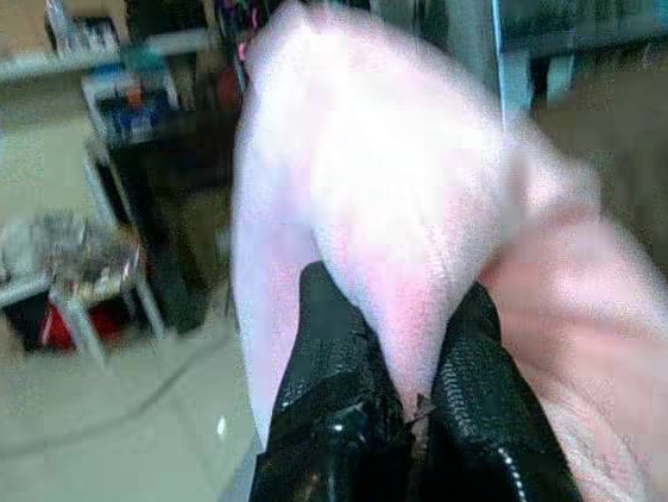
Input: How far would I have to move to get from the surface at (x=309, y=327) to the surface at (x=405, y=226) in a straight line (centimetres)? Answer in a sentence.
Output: I'd say 1.9 centimeters.
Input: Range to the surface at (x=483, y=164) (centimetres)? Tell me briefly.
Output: Roughly 8.6 centimeters.
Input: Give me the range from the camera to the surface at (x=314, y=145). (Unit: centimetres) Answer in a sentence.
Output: The surface at (x=314, y=145) sits about 10.5 centimeters away.
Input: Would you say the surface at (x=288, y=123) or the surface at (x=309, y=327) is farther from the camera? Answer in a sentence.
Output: That would be the surface at (x=288, y=123).
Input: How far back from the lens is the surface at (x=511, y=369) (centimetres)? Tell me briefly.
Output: Maybe 6.2 centimeters.
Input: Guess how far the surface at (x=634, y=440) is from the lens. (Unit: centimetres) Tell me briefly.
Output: Approximately 8.5 centimeters.
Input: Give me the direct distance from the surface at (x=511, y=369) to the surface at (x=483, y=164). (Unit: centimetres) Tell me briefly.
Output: Around 4.0 centimeters.
